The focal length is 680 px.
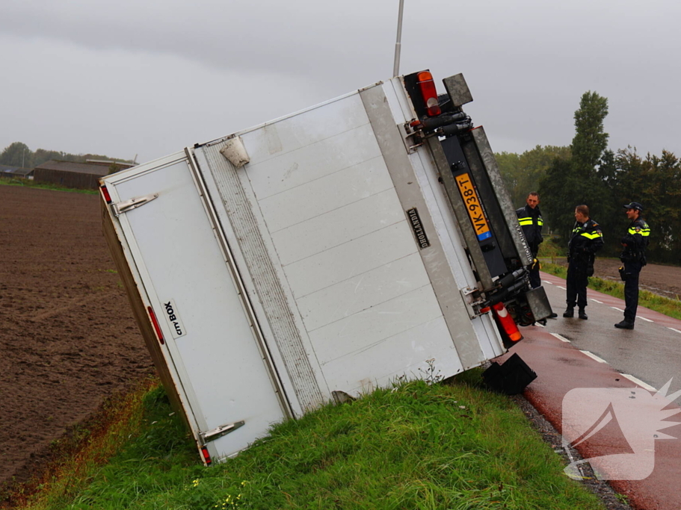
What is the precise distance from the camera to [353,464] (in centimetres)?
442

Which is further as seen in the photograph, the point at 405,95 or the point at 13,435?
the point at 13,435

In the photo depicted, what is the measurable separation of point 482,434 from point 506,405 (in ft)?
4.63

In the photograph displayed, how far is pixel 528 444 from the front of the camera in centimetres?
472

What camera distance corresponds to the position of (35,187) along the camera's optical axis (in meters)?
64.1

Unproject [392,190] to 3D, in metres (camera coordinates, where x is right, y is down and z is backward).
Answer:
(0.42, -0.53, -5.59)

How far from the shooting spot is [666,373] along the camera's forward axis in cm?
802

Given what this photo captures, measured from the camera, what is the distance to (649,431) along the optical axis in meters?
5.69

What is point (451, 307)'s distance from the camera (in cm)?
558

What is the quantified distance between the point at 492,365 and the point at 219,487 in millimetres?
3035

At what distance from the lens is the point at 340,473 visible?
171 inches

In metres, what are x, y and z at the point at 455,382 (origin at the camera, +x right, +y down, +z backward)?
(1.04, 1.16, -6.15)

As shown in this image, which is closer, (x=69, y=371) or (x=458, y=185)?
(x=458, y=185)

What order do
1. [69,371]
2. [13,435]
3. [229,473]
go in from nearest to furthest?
1. [229,473]
2. [13,435]
3. [69,371]

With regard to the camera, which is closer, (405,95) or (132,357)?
(405,95)

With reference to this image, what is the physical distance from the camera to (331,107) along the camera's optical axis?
5576mm

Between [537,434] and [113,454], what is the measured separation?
157 inches

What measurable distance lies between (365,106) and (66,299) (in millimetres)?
11321

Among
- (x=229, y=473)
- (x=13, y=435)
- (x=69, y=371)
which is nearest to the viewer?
(x=229, y=473)

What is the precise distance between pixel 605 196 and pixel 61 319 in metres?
54.5

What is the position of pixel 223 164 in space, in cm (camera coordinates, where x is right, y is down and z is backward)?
(-94, -73, -551)

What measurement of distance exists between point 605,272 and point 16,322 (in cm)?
2849

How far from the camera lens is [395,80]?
567 centimetres
